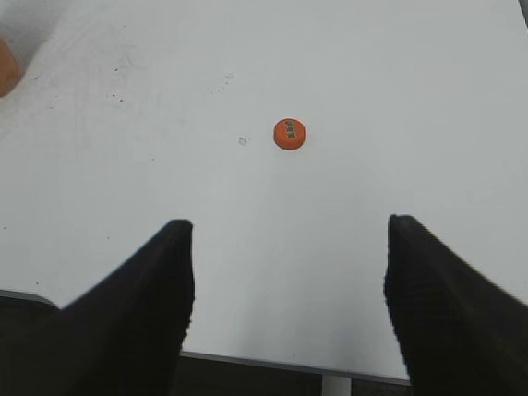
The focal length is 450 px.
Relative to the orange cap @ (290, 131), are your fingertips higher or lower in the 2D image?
lower
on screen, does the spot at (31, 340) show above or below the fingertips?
below
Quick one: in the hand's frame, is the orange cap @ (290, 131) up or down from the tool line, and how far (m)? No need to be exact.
down by 0.08
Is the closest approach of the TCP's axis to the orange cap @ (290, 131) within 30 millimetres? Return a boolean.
false
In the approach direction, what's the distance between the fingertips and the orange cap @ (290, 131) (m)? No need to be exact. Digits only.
0.29
